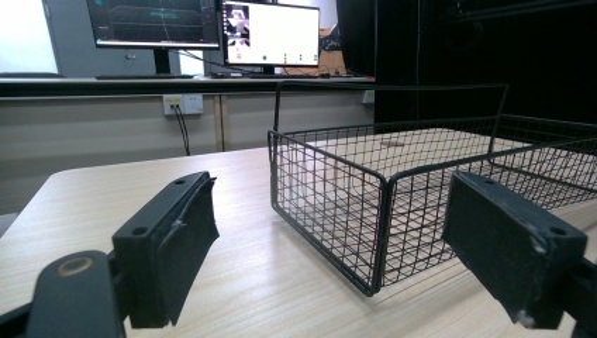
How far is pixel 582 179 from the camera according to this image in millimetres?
402

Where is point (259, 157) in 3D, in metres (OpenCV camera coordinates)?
(-0.064, -0.020, 0.501)

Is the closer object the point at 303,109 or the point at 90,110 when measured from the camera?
the point at 90,110

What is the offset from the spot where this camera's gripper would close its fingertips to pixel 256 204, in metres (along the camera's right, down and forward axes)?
(-0.054, 0.031, 0.216)

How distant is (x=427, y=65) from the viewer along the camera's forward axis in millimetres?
1156

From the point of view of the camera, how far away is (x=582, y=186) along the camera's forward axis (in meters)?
0.368

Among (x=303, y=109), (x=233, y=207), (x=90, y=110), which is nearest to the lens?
(x=233, y=207)

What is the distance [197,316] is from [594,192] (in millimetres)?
452

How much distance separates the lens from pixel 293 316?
0.185 metres

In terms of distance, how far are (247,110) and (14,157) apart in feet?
2.181

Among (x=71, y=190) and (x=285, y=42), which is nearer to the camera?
(x=71, y=190)

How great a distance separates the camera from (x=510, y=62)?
91.6 cm

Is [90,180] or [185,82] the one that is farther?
[185,82]

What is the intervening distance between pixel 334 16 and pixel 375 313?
1.511 metres

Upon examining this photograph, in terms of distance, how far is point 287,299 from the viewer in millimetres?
198

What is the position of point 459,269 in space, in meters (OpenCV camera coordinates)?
(0.119, 0.074, 0.225)

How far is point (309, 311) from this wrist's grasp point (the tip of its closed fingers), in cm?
11.0

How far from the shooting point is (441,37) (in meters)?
1.095

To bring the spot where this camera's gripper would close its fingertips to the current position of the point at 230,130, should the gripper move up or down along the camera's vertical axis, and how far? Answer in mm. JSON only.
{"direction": "up", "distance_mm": 142}

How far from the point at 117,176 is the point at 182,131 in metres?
0.616

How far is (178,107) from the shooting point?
0.949 metres

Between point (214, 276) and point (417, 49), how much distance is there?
1.215m

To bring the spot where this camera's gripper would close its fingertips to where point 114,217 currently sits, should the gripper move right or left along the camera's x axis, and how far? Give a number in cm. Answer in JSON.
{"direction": "left", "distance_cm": 19.0}

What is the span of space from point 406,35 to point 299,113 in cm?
52.8

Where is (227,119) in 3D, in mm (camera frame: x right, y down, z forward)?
(-242, -170, 1036)

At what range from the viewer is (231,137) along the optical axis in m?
1.069

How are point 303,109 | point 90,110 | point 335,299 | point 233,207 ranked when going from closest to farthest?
point 335,299, point 233,207, point 90,110, point 303,109
